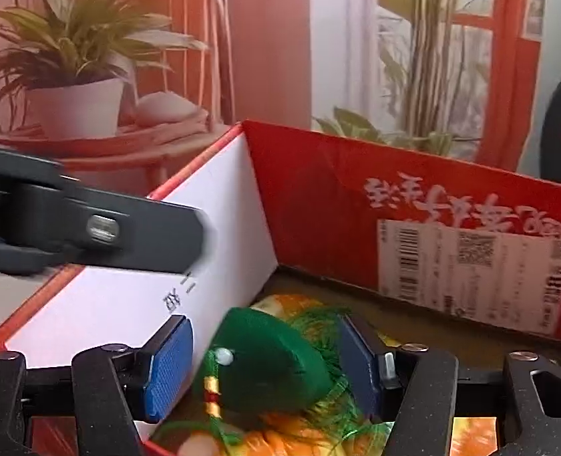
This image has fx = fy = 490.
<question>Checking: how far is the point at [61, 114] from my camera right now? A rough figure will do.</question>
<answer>65 centimetres</answer>
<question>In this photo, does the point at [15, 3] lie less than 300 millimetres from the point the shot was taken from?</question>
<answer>Nope</answer>
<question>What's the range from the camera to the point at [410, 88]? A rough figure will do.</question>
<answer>72 centimetres</answer>
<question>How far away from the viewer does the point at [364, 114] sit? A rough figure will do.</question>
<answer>73 centimetres</answer>
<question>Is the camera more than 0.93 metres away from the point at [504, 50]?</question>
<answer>Nope</answer>
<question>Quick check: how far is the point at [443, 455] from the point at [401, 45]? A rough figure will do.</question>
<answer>70 centimetres</answer>
